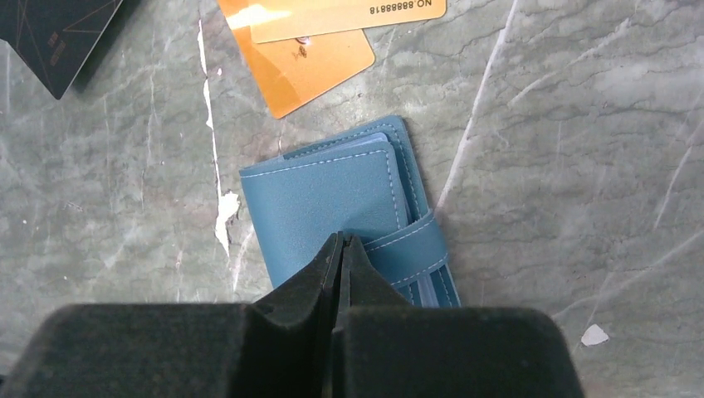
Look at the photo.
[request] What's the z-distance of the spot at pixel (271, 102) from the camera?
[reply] 16.1 cm
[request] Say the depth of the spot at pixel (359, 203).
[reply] 14.5 cm
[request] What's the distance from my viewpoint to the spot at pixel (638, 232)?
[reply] 13.5 cm
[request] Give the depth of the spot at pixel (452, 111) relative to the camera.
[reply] 14.4 cm
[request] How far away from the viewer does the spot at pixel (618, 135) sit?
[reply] 13.1 cm
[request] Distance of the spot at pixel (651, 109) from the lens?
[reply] 12.7 cm
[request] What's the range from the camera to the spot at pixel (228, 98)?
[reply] 16.7 cm
